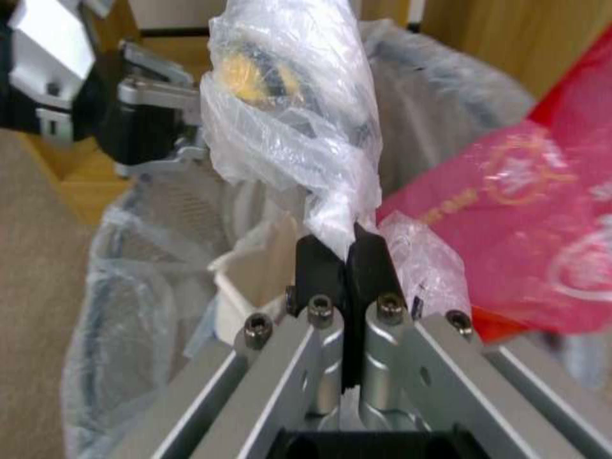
[request] Need depth of the spot at (50, 52) from the camera. I need it in cm. Reply in plain English.
[reply] From the viewpoint of this photo, the spot at (50, 52) is 17.0 centimeters away.
[request] The spot at (105, 107) is how far from the spot at (120, 134), in cm? Reply in plain English.
[reply] Straight-line distance, the spot at (120, 134) to the spot at (105, 107): 1.4 centimeters.
[request] How distant is the spot at (57, 95) from the spot at (146, 120), in cm? Reply in plain English.
[reply] The distance separating the spot at (146, 120) and the spot at (57, 95) is roughly 4.7 centimeters.
